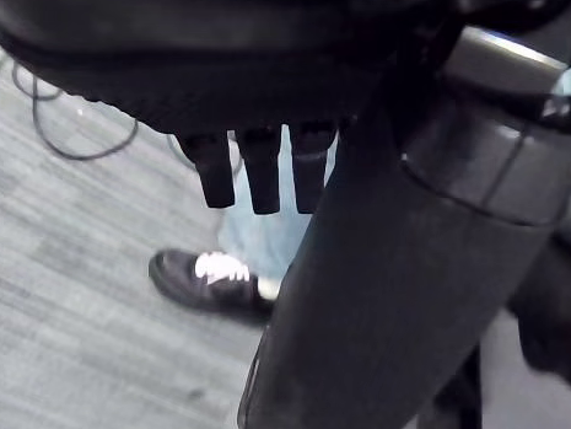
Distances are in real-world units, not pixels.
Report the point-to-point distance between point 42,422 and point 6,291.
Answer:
approx. 7.1 inches
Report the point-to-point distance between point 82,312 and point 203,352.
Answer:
approx. 7.8 inches
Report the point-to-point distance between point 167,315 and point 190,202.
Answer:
approx. 9.2 inches
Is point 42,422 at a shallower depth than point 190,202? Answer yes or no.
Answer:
yes
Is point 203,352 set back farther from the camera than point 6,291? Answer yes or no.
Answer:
yes
